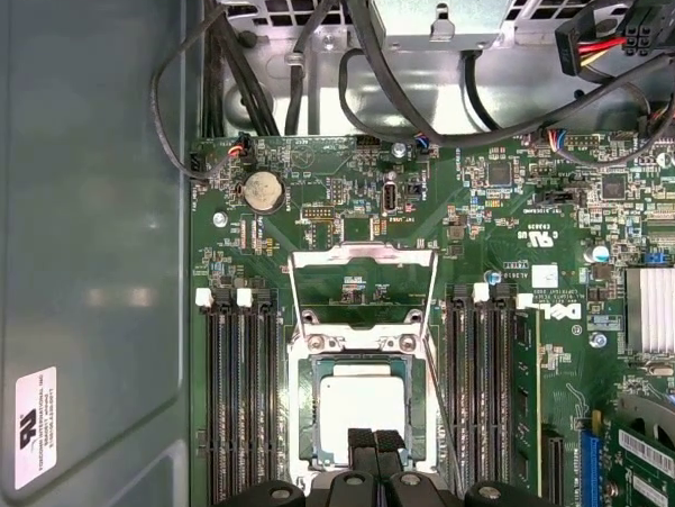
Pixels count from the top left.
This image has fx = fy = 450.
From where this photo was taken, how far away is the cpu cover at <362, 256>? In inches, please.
approximately 9.0in
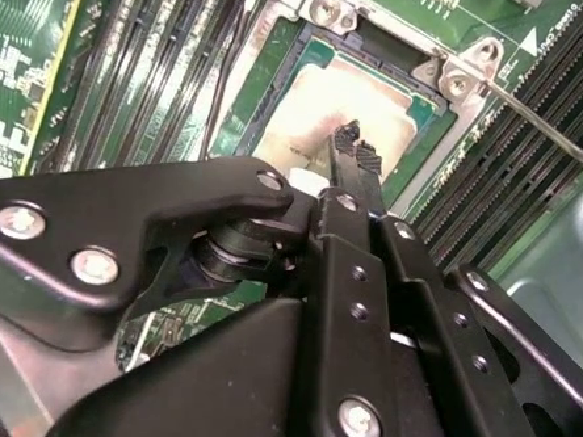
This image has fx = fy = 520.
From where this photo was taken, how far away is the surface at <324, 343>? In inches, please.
approximately 2.9in
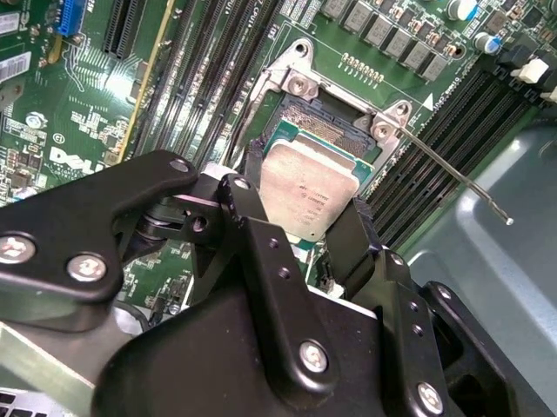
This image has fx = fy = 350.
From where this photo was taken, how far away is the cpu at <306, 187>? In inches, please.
approximately 5.8in
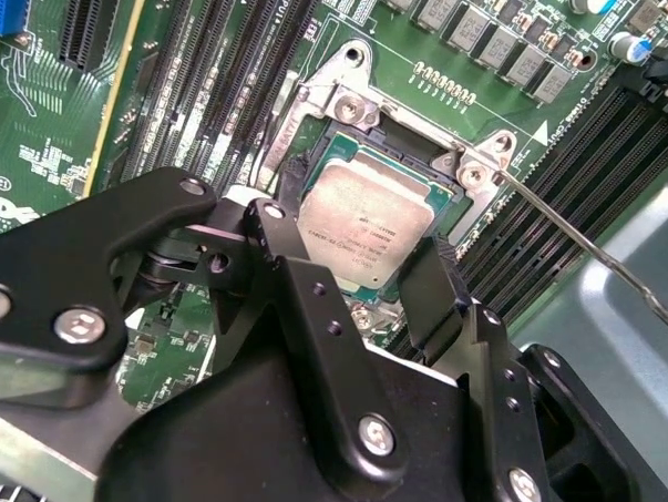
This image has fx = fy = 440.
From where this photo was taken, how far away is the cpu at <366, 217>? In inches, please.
approximately 5.8in
